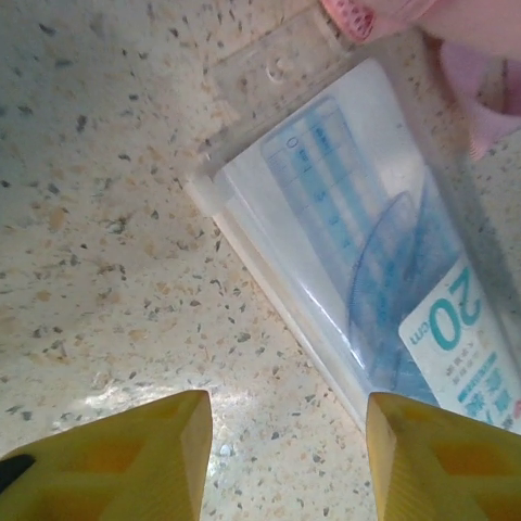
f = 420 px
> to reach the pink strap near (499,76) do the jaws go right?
yes
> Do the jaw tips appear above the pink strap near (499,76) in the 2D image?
No.
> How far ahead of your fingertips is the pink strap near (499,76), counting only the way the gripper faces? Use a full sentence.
Along where the gripper points, the separation between its tips and the pink strap near (499,76) is 13.7 cm.
